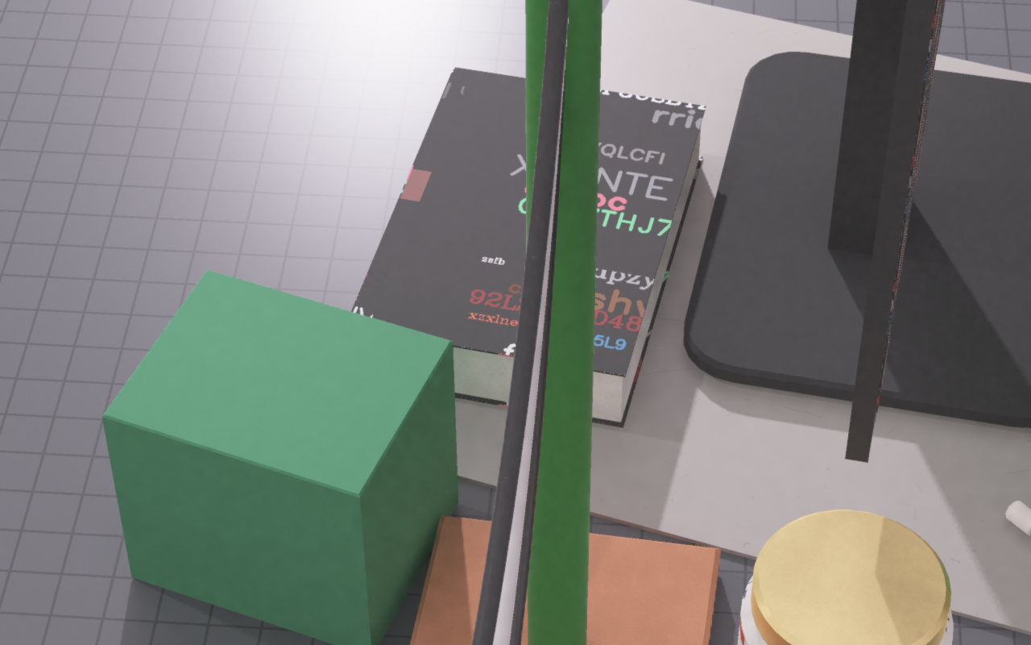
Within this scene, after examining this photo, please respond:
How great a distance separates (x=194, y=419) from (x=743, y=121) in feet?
1.175

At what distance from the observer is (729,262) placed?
107.9 centimetres

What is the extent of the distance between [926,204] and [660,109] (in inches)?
5.07

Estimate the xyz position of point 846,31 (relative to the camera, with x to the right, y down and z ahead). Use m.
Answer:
(0.165, -0.145, 1.213)

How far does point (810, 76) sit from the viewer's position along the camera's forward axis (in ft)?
3.835

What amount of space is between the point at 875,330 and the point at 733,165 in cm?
33.7

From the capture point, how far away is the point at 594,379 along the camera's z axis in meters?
1.009

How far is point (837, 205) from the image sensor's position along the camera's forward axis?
1.065 m

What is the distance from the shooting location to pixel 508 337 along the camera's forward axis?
1.016 m

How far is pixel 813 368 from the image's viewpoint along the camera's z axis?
1.033 metres

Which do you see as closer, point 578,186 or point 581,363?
point 578,186

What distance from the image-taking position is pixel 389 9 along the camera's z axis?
122.7 cm

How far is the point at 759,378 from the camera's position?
1033 millimetres

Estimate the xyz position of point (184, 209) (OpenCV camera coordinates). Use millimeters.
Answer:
(-153, -52, 1123)

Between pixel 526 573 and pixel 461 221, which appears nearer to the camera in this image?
pixel 526 573

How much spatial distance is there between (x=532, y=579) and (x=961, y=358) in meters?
0.251

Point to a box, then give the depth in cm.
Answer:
[285, 459], 88.7 cm

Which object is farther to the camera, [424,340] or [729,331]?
[729,331]
